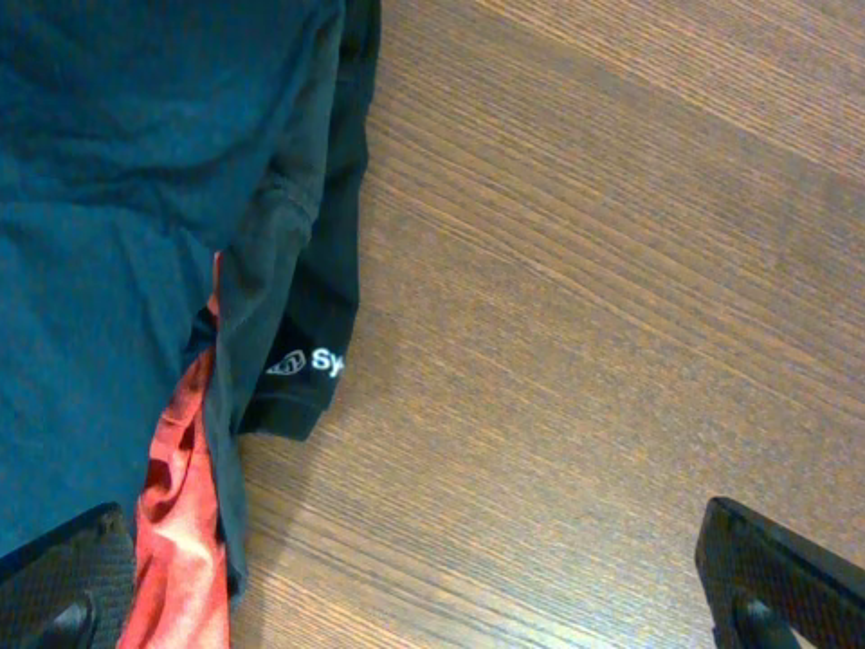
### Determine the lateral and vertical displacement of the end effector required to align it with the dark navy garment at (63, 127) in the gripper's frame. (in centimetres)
left: 12.8 centimetres; up: 4.5 centimetres

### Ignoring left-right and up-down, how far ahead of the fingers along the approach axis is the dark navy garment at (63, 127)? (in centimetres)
14.8 centimetres

